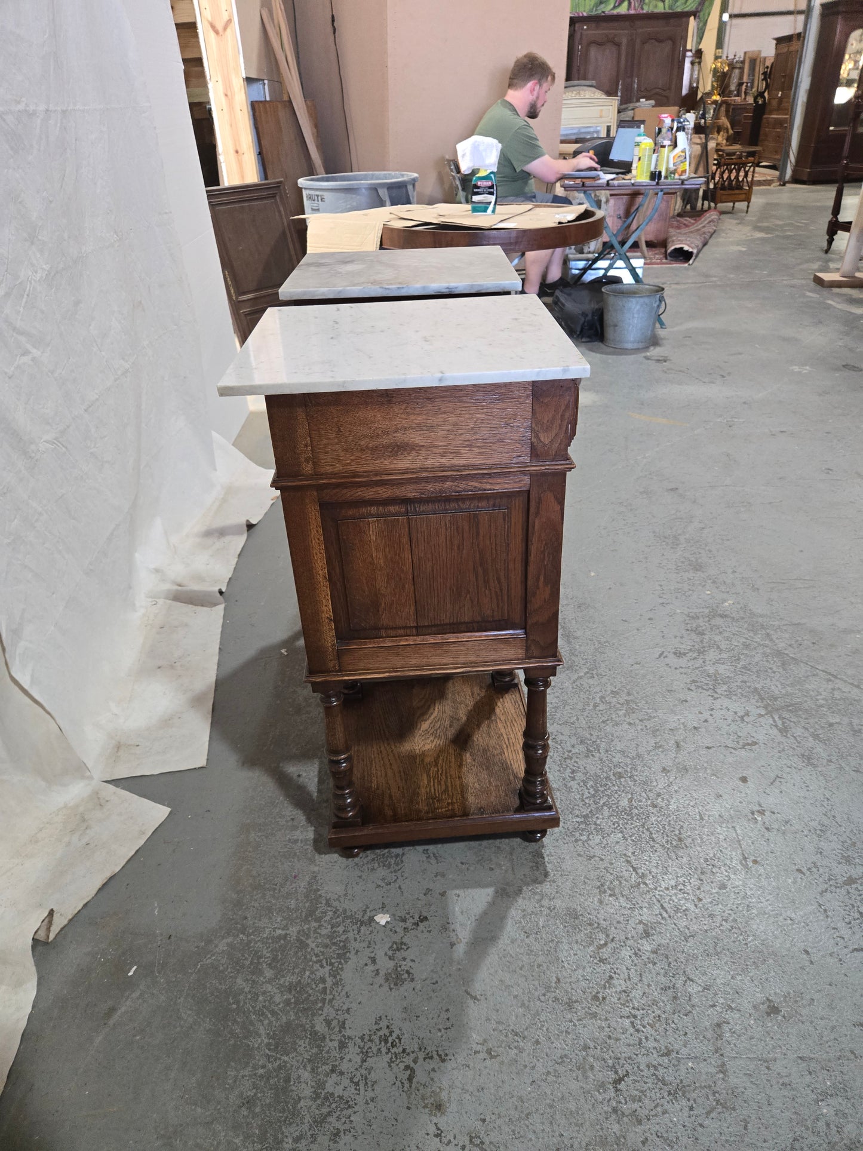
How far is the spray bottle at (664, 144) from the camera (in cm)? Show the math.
Opposite edges: (664, 114), (662, 180)
Physical size ~ 38.8 cm
Size in pixels = sqrt((664 - 662)**2 + (180 - 114)**2) = 66 px
Focal length ~ 760 px
Depth = focal length * physical size / size in pixels = 760 * 38.8 / 66 = 446.8 cm
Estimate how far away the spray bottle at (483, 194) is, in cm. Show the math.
Opposite edges: (483, 168), (483, 213)
Physical size ~ 15.5 cm
Size in pixels = 213 - 168 = 45 px
Depth = focal length * physical size / size in pixels = 760 * 15.5 / 45 = 261.8 cm
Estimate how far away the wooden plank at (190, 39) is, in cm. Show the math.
Opposite edges: (185, 23), (192, 59)
Physical size ~ 24.7 cm
Size in pixels = sqrt((192 - 185)**2 + (59 - 23)**2) = 37 px
Depth = focal length * physical size / size in pixels = 760 * 24.7 / 37 = 507.4 cm
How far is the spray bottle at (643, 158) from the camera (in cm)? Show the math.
Opposite edges: (643, 136), (645, 180)
Physical size ~ 26.7 cm
Size in pixels = sqrt((645 - 643)**2 + (180 - 136)**2) = 44 px
Depth = focal length * physical size / size in pixels = 760 * 26.7 / 44 = 461.2 cm
